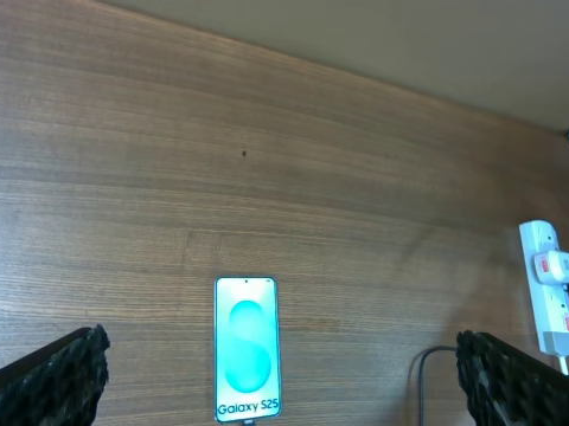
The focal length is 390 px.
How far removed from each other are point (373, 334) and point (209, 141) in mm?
313

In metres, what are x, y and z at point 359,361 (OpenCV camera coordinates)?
(0.090, 0.177, 0.455)

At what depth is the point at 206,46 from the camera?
1.688 ft

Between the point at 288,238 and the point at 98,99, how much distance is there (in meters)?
0.272

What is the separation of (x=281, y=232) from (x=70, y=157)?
0.247m

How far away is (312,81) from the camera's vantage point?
563 mm

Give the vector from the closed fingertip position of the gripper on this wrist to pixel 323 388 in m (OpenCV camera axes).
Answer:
(0.043, 0.164, 0.334)

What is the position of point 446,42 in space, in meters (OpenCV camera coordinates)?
(0.230, -0.243, 0.538)

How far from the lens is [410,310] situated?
0.502 m

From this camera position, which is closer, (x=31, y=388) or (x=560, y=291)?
(x=31, y=388)

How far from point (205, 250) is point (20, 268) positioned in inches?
6.92

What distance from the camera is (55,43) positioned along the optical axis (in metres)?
0.443

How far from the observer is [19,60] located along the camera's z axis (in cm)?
42.3

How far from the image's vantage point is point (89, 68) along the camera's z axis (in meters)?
0.449

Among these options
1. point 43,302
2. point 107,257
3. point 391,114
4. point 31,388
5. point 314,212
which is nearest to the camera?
point 31,388

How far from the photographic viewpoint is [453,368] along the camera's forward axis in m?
0.498

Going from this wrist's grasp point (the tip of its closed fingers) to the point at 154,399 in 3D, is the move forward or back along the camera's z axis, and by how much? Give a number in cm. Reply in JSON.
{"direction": "forward", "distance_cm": 27.4}

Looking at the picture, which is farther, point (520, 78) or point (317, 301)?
point (520, 78)

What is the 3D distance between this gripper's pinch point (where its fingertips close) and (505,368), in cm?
4.9

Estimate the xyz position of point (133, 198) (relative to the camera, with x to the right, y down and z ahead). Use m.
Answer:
(-0.165, -0.016, 0.421)

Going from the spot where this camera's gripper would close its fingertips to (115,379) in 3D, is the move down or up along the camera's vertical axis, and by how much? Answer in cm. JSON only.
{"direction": "down", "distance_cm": 12.4}

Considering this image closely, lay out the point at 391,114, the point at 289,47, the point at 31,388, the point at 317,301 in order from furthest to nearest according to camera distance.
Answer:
the point at 391,114, the point at 289,47, the point at 317,301, the point at 31,388

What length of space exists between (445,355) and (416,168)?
0.883 feet

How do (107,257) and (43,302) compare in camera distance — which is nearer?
(43,302)

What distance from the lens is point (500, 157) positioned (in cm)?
66.2

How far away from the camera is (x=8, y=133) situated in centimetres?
39.6

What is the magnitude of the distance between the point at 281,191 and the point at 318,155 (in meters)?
0.080
